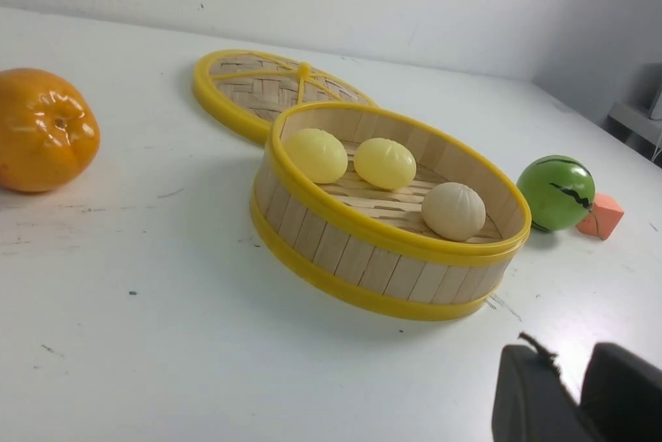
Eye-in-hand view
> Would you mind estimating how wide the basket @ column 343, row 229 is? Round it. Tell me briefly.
Around 8 inches, I'd say.
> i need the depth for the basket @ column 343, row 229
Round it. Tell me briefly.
The camera is 15 inches from the basket @ column 343, row 229.
